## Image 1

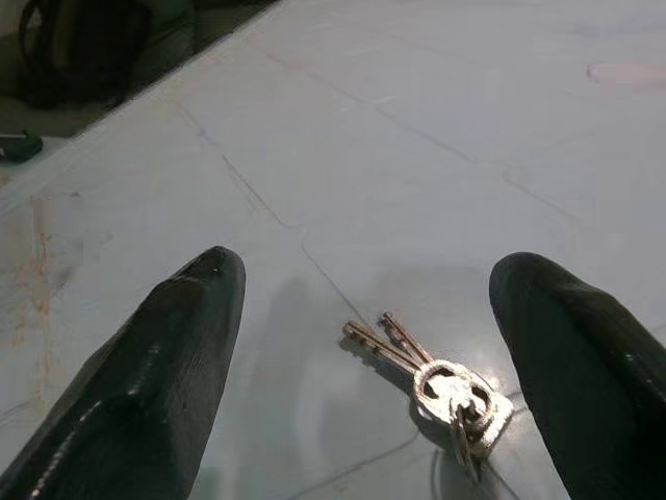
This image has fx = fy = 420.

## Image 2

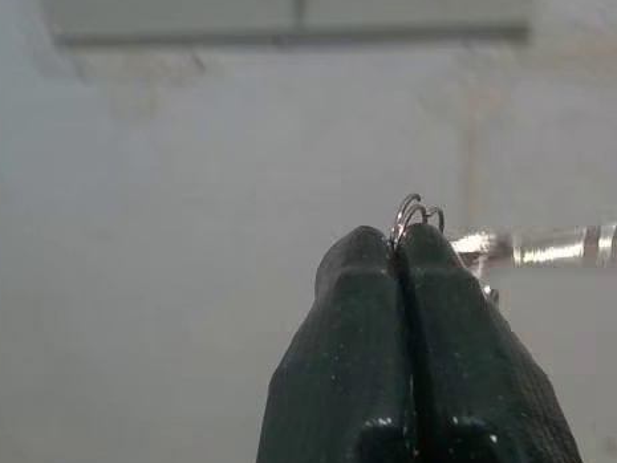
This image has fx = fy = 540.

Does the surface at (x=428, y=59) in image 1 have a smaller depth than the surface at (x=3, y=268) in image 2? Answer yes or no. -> yes
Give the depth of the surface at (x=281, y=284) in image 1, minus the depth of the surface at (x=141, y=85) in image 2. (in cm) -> -19.4 centimetres
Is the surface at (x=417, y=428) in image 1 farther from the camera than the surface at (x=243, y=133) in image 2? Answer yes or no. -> no
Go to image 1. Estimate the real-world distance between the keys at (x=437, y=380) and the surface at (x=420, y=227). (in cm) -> 7.7 centimetres
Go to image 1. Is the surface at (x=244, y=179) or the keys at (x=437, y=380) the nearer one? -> the keys at (x=437, y=380)
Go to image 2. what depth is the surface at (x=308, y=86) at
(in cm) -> 34.5 centimetres
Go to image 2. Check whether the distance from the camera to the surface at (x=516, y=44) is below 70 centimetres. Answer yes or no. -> yes
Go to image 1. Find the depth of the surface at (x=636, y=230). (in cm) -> 17.4 centimetres
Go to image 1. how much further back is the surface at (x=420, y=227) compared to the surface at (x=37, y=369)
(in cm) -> 3.9 centimetres
